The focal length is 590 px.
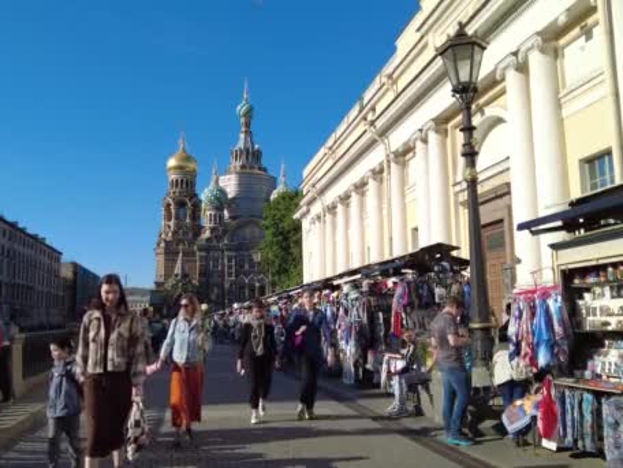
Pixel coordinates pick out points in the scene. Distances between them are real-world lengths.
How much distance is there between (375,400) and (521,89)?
331 inches

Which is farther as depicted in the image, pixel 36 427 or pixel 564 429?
pixel 36 427

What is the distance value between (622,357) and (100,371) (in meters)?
5.81

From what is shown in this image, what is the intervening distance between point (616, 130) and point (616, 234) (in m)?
6.09

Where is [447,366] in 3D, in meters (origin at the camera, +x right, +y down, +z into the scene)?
(1.71, 1.67, 7.62)

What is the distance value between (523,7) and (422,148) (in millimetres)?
6629

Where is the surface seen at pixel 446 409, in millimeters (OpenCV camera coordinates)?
(1734, 2271, 7804)

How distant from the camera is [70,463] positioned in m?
6.70

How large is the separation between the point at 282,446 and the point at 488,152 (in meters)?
12.5

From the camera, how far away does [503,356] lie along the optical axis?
805cm

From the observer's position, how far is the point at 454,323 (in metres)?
7.79

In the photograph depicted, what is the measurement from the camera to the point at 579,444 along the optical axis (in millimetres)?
6724

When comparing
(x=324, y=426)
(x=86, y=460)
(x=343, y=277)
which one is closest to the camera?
(x=86, y=460)

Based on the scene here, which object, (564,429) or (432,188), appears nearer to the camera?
(564,429)

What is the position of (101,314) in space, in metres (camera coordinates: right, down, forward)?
(-1.88, 0.72, 5.21)

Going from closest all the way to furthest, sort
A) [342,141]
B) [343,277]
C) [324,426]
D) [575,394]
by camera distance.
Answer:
[575,394], [324,426], [343,277], [342,141]

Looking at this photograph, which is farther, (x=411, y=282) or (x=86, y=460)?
(x=411, y=282)

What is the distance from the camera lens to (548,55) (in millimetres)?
13998

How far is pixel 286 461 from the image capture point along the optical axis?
6.62 metres

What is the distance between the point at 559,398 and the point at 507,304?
567 centimetres

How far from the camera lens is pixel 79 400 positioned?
6.08 m

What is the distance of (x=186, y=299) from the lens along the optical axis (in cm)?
819

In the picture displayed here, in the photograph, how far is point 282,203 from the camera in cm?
5428
